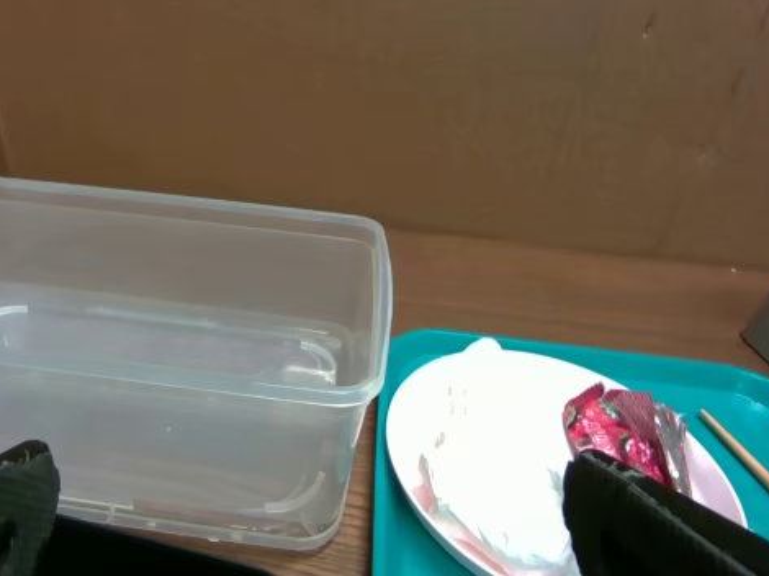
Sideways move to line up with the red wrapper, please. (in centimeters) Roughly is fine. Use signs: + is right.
17
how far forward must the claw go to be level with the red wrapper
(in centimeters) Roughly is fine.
17
